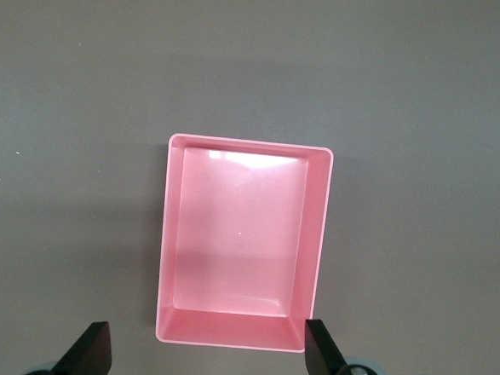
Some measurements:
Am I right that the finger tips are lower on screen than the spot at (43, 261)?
Yes
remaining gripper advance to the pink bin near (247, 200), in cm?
Approx. 42.7 cm
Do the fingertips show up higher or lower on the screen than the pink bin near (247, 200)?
Lower
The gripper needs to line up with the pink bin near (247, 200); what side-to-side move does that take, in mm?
47 mm right
